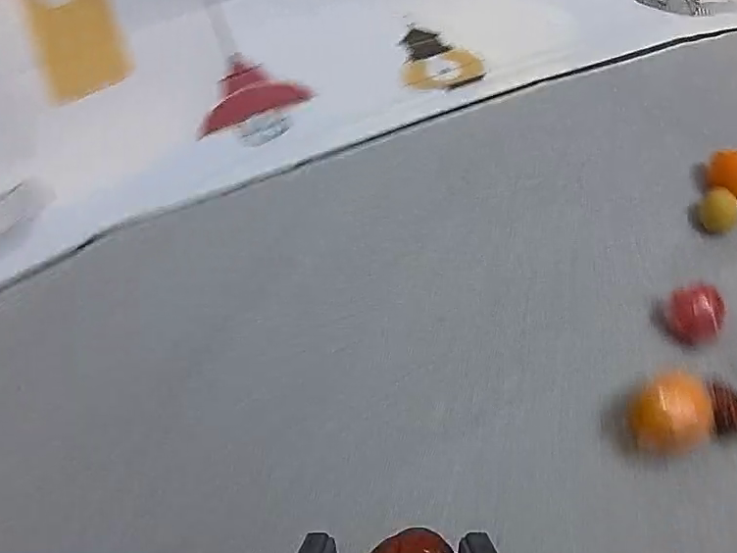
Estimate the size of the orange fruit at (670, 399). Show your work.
Physical size ≈ 3.9 cm
Edge pixels: (670, 370), (670, 453)
Apparent size = 453 - 370 = 83 px
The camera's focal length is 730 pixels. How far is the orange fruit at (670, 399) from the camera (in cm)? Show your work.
Distance from the camera = focal length * physical size / apparent size = 730 * 3.9 / 83 = 34.3 cm
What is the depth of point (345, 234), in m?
0.414
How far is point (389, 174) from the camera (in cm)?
44.1
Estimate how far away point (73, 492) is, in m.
0.325
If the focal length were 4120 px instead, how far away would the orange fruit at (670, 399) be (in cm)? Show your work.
Distance from the camera = focal length * physical size / apparent size = 4120 * 3.9 / 83 = 193.6 cm
